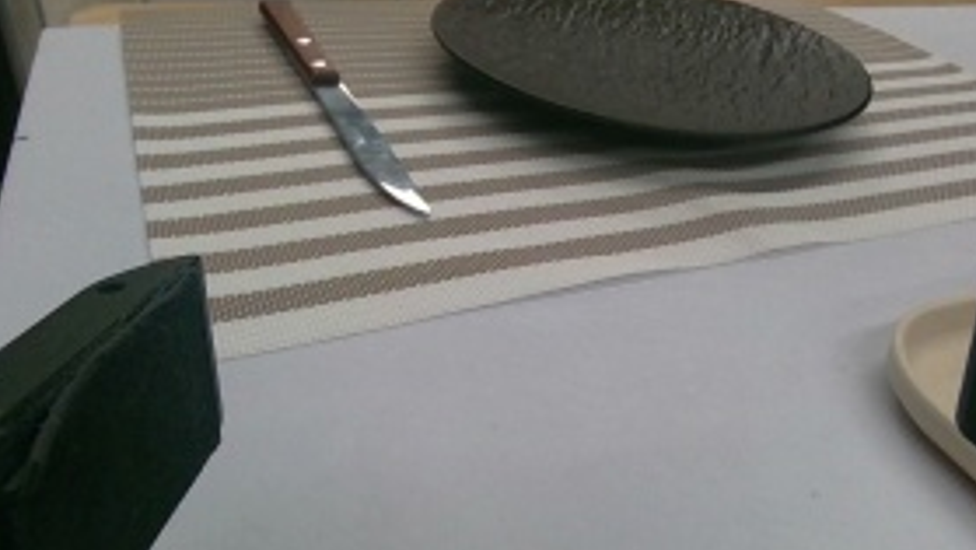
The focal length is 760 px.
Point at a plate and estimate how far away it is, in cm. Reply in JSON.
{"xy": [652, 54], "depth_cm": 39.2}
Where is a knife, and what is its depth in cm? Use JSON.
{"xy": [344, 99], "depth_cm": 31.7}
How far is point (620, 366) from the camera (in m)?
0.207
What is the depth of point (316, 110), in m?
0.318
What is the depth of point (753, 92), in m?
0.356
